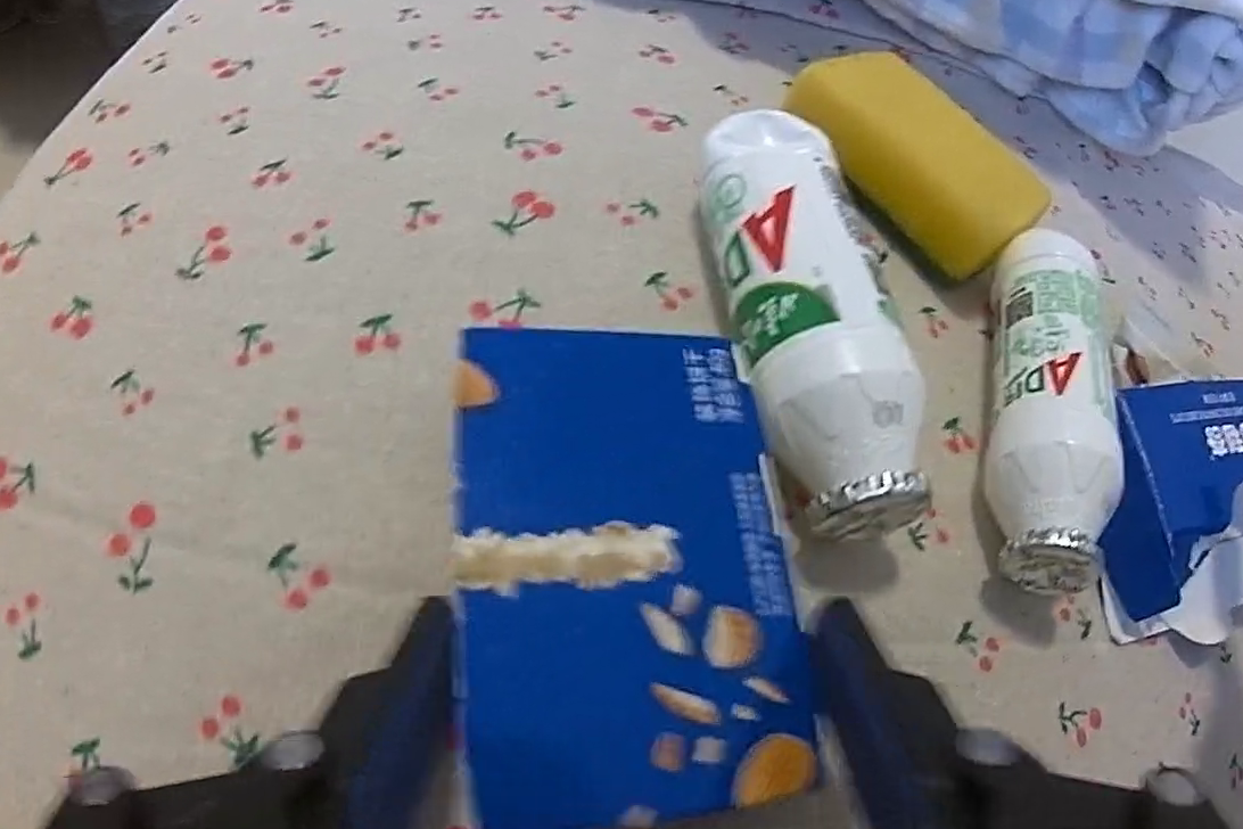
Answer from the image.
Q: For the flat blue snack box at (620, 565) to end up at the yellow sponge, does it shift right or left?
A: Right.
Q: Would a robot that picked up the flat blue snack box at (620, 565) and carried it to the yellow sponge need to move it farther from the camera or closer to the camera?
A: Farther.
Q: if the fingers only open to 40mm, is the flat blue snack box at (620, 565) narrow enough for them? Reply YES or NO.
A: NO.
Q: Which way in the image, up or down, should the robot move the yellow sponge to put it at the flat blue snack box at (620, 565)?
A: Down.
